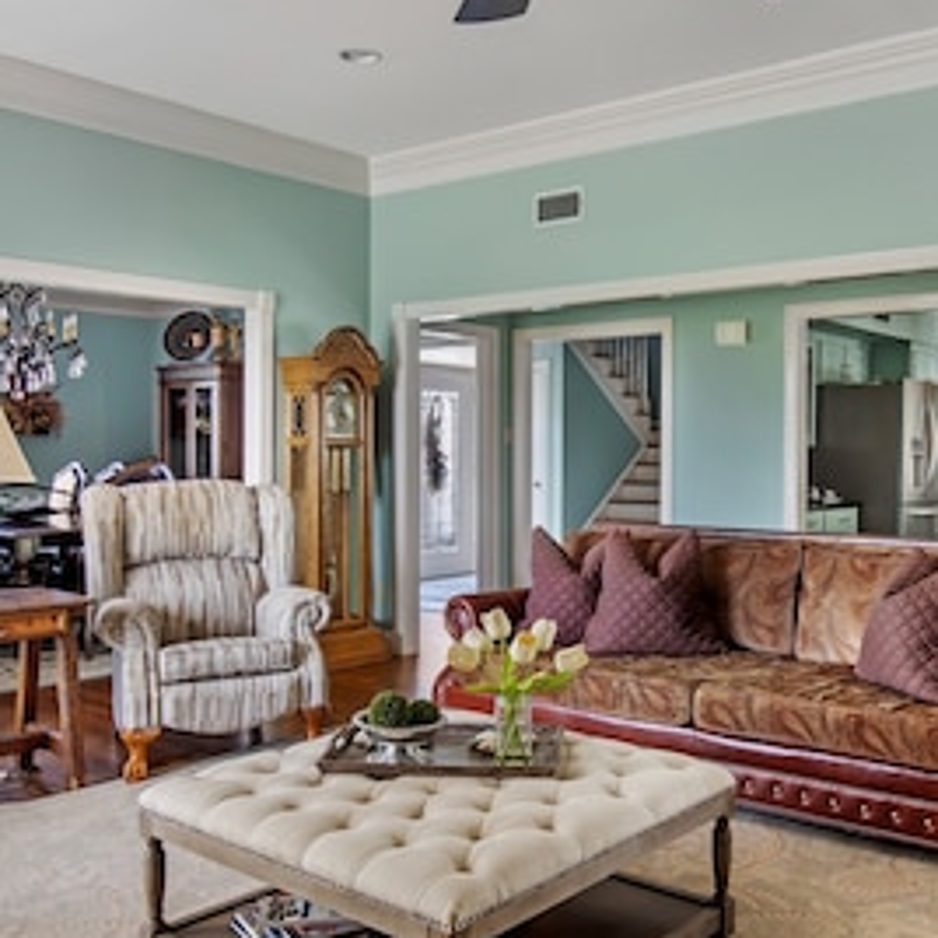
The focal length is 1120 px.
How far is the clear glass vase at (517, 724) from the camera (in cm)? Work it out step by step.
Endpoints: (513, 694), (515, 763)
Physical size ~ 16.8 cm
Size in pixels = sqrt((515 - 513)**2 + (763 - 694)**2) = 69 px
Depth = focal length * physical size / size in pixels = 1120 * 16.8 / 69 = 272.7 cm
